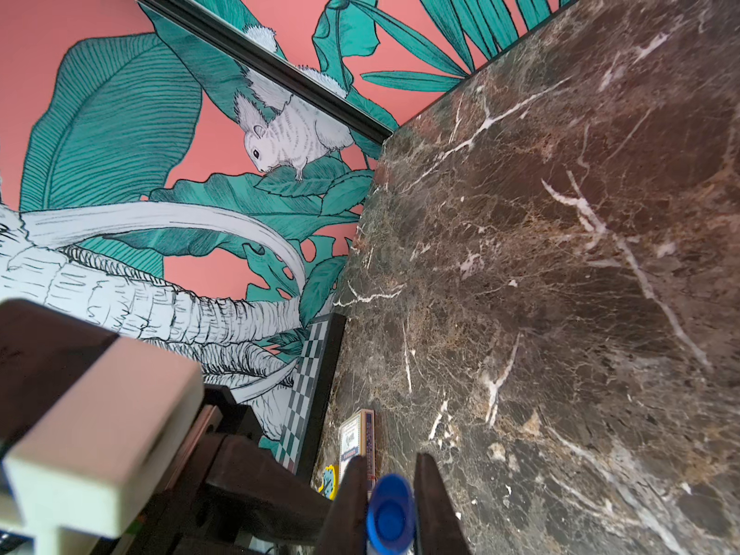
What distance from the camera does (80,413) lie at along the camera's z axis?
0.063 m

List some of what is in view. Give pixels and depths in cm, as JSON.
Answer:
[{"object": "blue stopper", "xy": [390, 517], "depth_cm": 7.9}]

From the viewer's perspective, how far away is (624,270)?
179mm

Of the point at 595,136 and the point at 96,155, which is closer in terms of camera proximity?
the point at 595,136

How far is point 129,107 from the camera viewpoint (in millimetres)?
550

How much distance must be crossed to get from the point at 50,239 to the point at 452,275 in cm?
63.1

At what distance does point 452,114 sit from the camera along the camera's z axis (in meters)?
0.430

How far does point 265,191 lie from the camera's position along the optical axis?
0.639m

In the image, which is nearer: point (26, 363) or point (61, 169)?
point (26, 363)

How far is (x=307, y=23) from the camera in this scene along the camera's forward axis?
1.632 ft

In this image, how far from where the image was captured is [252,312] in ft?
2.131

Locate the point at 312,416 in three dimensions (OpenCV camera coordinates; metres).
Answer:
(-0.091, 0.211, 0.508)

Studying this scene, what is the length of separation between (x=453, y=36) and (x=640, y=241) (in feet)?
1.199

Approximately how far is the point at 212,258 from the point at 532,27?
60.2cm

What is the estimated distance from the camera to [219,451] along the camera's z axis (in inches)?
4.96

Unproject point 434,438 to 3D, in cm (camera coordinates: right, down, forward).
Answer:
(5.9, 13.8, 27.8)

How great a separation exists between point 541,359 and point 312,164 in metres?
0.587

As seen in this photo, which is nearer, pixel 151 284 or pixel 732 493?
pixel 732 493
